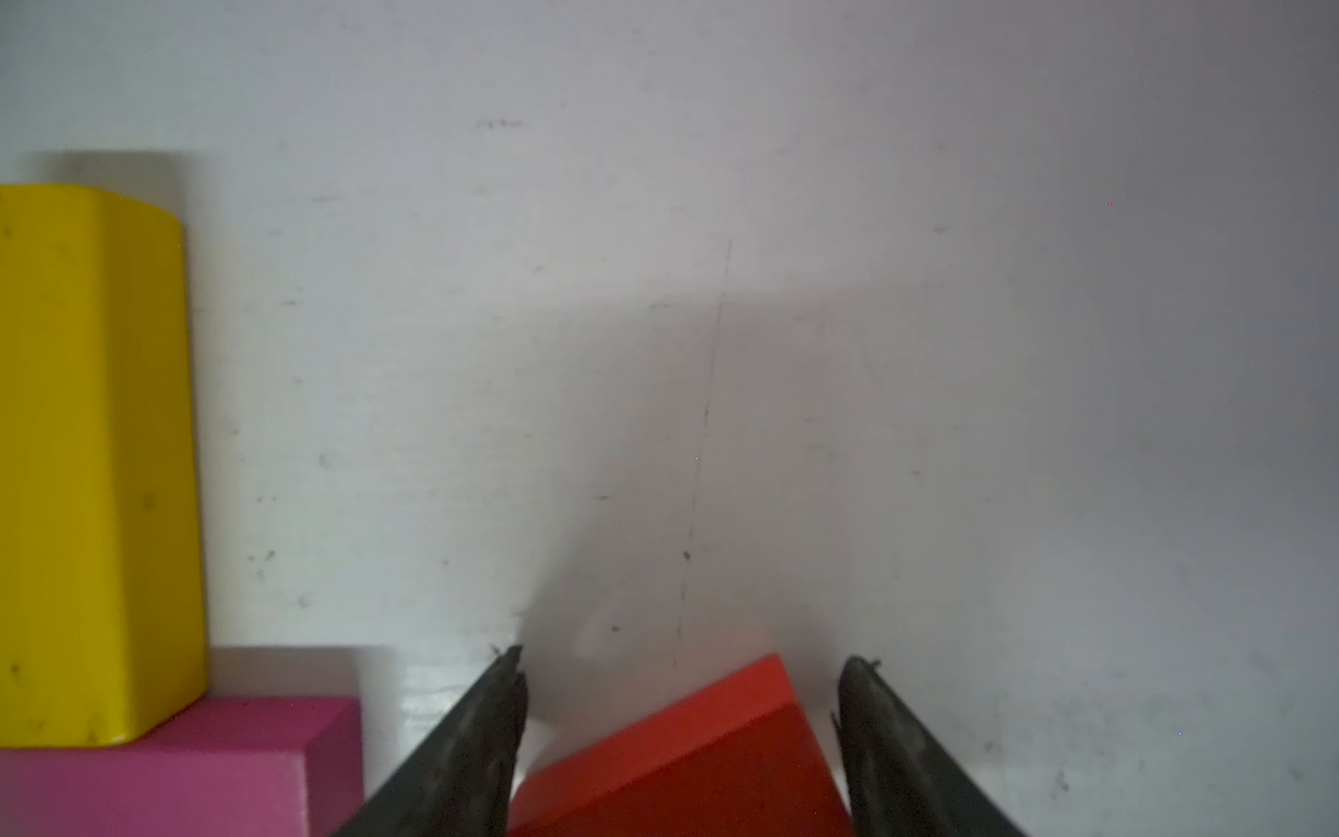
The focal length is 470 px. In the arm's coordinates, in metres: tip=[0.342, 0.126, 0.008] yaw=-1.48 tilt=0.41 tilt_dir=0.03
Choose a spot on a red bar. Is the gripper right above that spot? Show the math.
Red bar: pixel (695, 752)
Spot straight below the gripper: (694, 688)
Offset right in the image ≈ -0.001 m
Offset up in the image ≈ -0.003 m
Image right, in the arm's axes = (cos(yaw), sin(yaw)) = (cos(-1.48), sin(-1.48)) = (0.091, -0.996)
Image up, in the arm's axes = (-sin(yaw), cos(yaw)) = (0.996, 0.091)
Move = offset right × image right + offset up × image up = -0.001 × (0.091, -0.996) + (-0.003) × (0.996, 0.091) = (-0.003, 0.001) m
Goal = tip + move = (0.342, 0.126) + (-0.003, 0.001) = (0.339, 0.127) m
Length of the move = √((-0.003)² + 0.001²) = 0.003 m
Lined up (within 0.02 m)? 0.003 < 0.02, so yes
